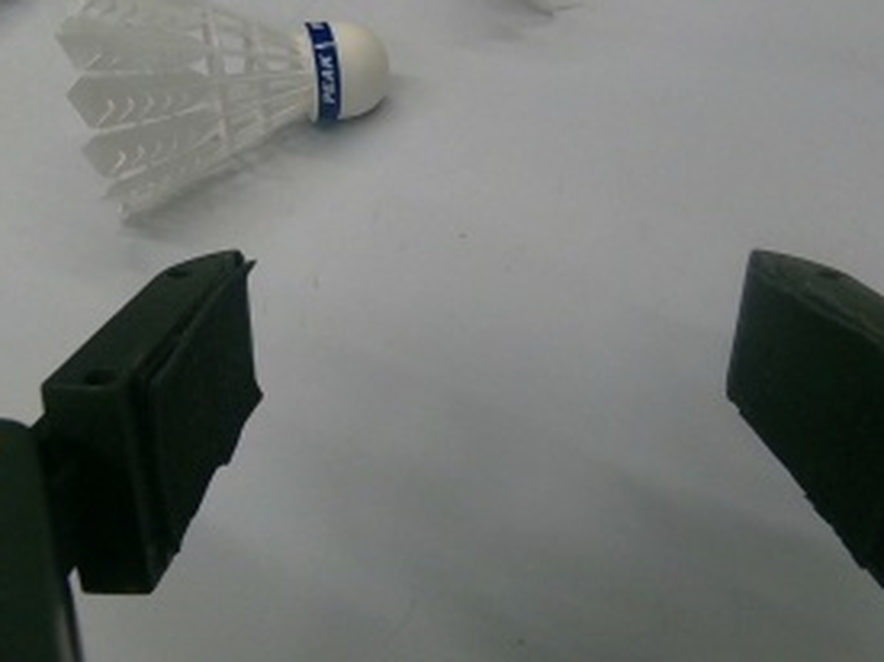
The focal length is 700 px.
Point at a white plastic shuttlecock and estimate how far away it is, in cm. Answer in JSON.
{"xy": [197, 78], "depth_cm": 15.8}
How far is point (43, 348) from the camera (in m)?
0.159
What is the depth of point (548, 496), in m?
0.120
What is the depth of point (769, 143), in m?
0.167
